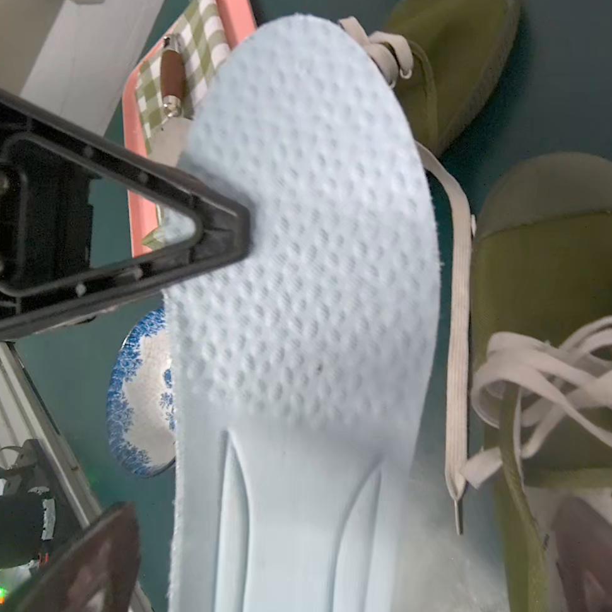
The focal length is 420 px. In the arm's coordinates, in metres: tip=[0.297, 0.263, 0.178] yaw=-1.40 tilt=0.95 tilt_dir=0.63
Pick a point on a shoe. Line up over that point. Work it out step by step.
Shoe: pixel (438, 53)
Going straight down, the gripper lands at: (413, 518)
Offset right in the picture ~ 0.002 m
Offset up in the picture ~ 0.232 m
Picture right, in the arm's axes = (cos(yaw), sin(yaw)) = (cos(-1.40), sin(-1.40)) = (0.170, -0.985)
Picture up, in the arm's axes = (-sin(yaw), cos(yaw)) = (0.985, 0.170)
Move = offset right * picture right + offset up * picture up = 0.002 * (0.170, -0.985) + 0.232 * (0.985, 0.170) = (0.229, 0.037) m
New position = tip + move = (0.297, 0.263) + (0.229, 0.037) = (0.526, 0.300) m
Distance to move = sqrt(0.229**2 + 0.037**2) = 0.232 m
Already lined up (within 0.02 m)? 0.232 >= 0.02, so no
